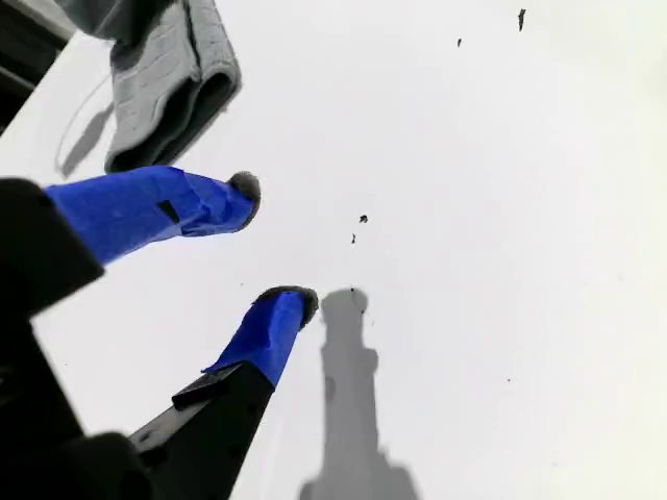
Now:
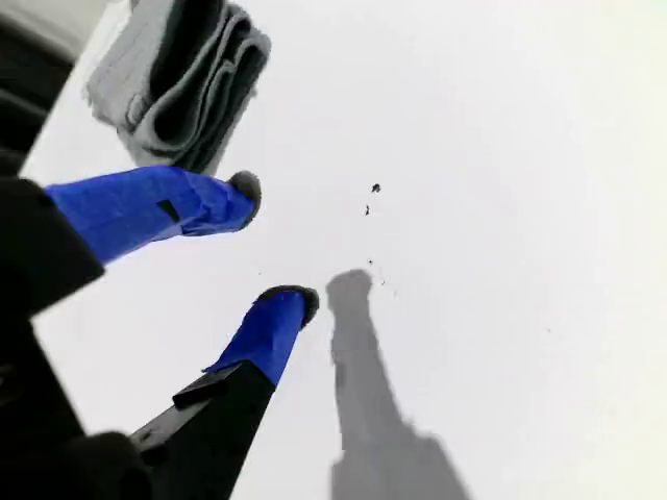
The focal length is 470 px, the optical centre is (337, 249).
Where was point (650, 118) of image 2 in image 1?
[627, 217]
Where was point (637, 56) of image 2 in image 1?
[622, 159]
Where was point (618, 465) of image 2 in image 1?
out of view
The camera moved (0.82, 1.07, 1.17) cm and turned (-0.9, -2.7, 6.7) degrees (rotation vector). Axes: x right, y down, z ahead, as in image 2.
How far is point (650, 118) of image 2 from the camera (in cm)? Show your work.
Same point in image 1: (627, 217)
Lens distortion: small
Corrected for the turn = (627, 217) rotated by (0.9, 2.7, -6.7) degrees = (653, 172)
Shift in y = 172 - 118 = 54 px
Pixels from centre = 172 - 249 = -77 px
Depth = (focal length * move down - pixels from centre * move ahead) / shift = (470 * 1.07 - (-77) * 1.17) / 54 = (502.9 - (-90.09)) / 54 = 592.99 / 54 = 11.0 cm
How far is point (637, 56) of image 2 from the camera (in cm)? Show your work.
Same point in image 1: (622, 159)
Lens distortion: small
Corrected for the turn = (622, 159) rotated by (0.9, 2.7, -6.7) degrees = (641, 113)
Shift in y = 113 - 56 = 57 px
Pixels from centre = 113 - 249 = -136 px
Depth = (focal length * move down - pixels from centre * move ahead) / shift = (470 * 1.07 - (-136) * 1.17) / 57 = (502.9 - (-159.12)) / 57 = 662.02 / 57 = 11.6 cm
